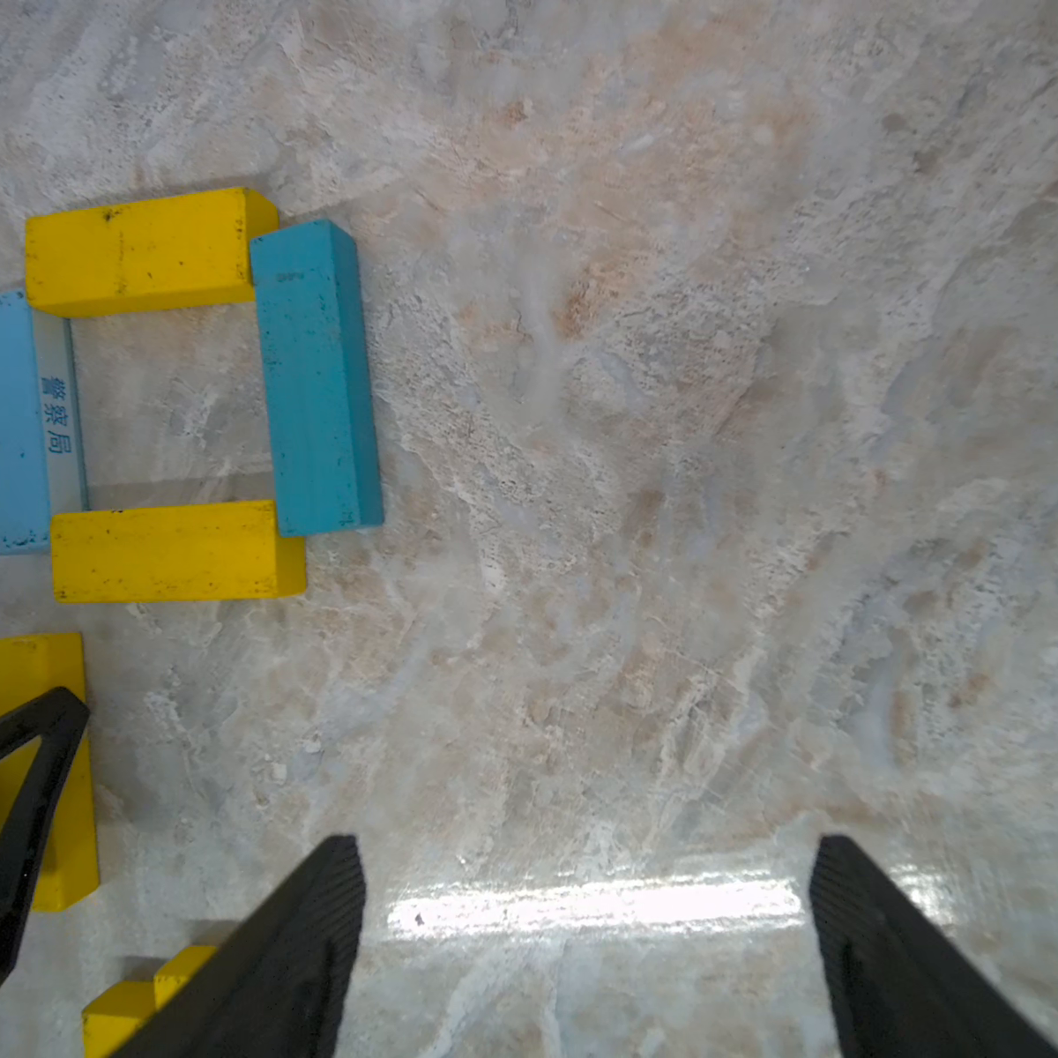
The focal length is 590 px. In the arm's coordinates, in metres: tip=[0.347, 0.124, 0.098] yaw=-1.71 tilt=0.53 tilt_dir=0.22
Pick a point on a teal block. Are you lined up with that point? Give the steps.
Teal block: at (304, 258)
Spot straight below the gripper: (655, 720)
Error right in the image ~ -0.108 m
Error up in the image ~ 0.131 m
Image right, in the arm's axes = (cos(yaw), sin(yaw)) = (cos(-1.71), sin(-1.71)) = (-0.139, -0.990)
Image up, in the arm's axes = (-sin(yaw), cos(yaw)) = (0.990, -0.139)
Move = error right * image right + error up * image up = -0.108 * (-0.139, -0.990) + 0.131 * (0.990, -0.139) = (0.145, 0.089) m
Goal = tip + move = (0.347, 0.124) + (0.145, 0.089) = (0.492, 0.213) m
Length of the move = sqrt(0.145**2 + 0.089**2) = 0.170 m
Lined up (within 0.02 m)? 0.170 >= 0.02, so no
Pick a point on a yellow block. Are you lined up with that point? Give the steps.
Yellow block: at (151, 255)
Spot straight below the gripper: (655, 720)
Error right in the image ~ -0.166 m
Error up in the image ~ 0.138 m
Image right, in the arm's axes = (cos(yaw), sin(yaw)) = (cos(-1.71), sin(-1.71)) = (-0.139, -0.990)
Image up, in the arm's axes = (-sin(yaw), cos(yaw)) = (0.990, -0.139)
Move = error right * image right + error up * image up = -0.166 * (-0.139, -0.990) + 0.138 * (0.990, -0.139) = (0.160, 0.145) m
Goal = tip + move = (0.347, 0.124) + (0.160, 0.145) = (0.507, 0.269) m
Length of the move = sqrt(0.160**2 + 0.145**2) = 0.216 m
Lined up (within 0.02 m)? 0.216 >= 0.02, so no
